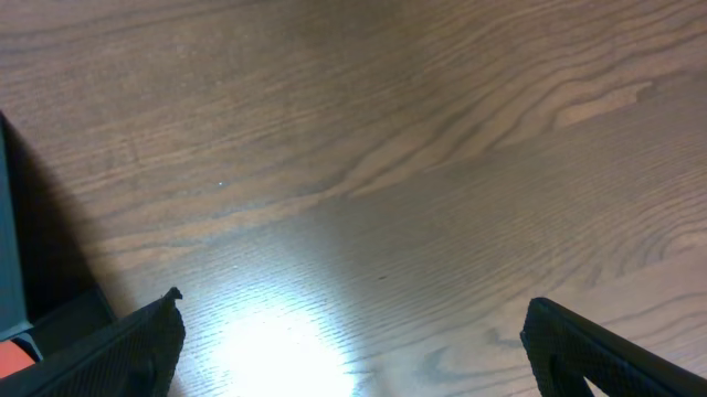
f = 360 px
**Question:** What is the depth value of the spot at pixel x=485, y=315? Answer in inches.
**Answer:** 14.8 in

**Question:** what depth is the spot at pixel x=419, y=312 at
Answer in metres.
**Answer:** 0.365 m

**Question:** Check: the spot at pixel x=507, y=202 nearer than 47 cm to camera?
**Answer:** yes

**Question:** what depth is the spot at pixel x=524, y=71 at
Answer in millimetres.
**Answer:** 359 mm

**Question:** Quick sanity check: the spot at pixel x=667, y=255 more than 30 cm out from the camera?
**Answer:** yes

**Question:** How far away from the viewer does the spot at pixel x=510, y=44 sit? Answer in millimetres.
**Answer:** 354 mm

